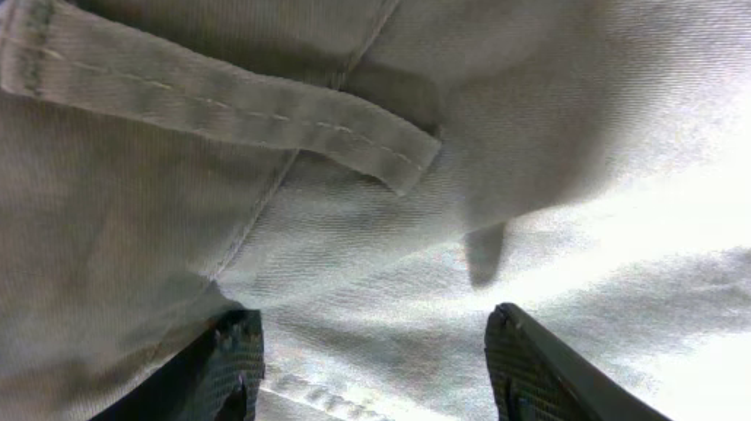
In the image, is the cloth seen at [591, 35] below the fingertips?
No.
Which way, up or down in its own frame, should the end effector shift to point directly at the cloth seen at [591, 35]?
Shift up.
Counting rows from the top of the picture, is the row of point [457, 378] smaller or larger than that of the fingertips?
The row number is larger for point [457, 378].
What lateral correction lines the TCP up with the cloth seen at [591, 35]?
Probably 40 mm to the right.
